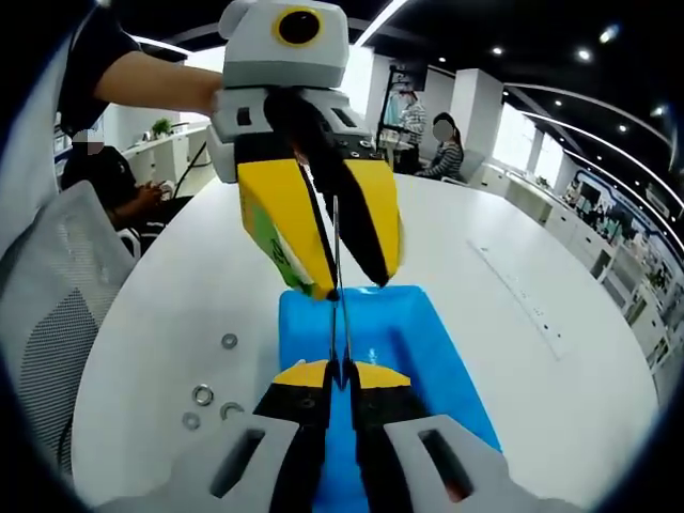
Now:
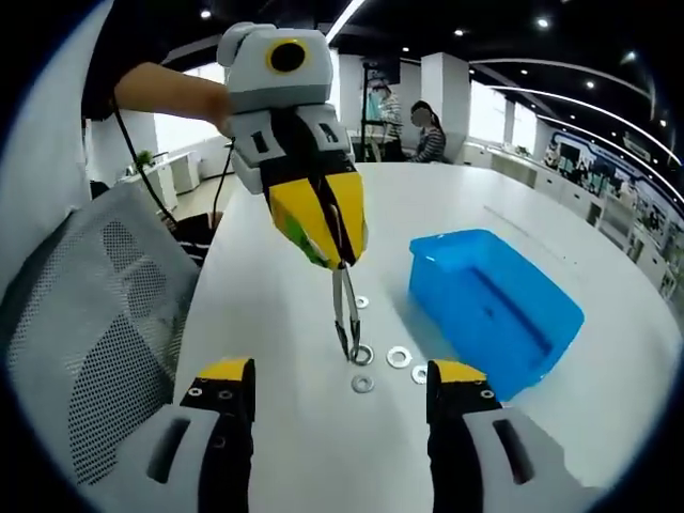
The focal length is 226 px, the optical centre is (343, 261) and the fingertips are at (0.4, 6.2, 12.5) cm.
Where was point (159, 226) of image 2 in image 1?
[105, 223]
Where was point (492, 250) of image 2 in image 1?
[417, 313]
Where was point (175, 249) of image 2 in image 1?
[115, 244]
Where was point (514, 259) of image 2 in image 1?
[436, 328]
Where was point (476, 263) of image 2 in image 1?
[398, 326]
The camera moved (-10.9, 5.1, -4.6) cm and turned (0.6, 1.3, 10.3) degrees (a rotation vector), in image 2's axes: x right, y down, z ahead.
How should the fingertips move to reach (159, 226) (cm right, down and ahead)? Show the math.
Same point in image 1: (105, 223)
Lens distortion: too large to triangulate
Depth: about 21.0 cm
Right of the camera: about -22.8 cm
Down from the camera: about -4.4 cm
From the fingertips = (right, down, depth) - fingertips = (-22.8, -4.4, 21.0) - (0.4, 6.2, 12.5) = (-23.2, -10.6, 8.5) cm
Would closing now pinch that exact spot? no
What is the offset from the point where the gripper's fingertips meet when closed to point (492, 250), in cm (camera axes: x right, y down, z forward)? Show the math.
Same point in image 1: (417, 313)
Lens distortion: too large to triangulate
Depth: about 22.9 cm
Right of the camera: about 17.9 cm
Down from the camera: about -1.3 cm
From the fingertips = (right, down, depth) - fingertips = (17.9, -1.3, 22.9) - (0.4, 6.2, 12.5) = (17.5, -7.5, 10.4) cm
Would closing now pinch that exact spot? no
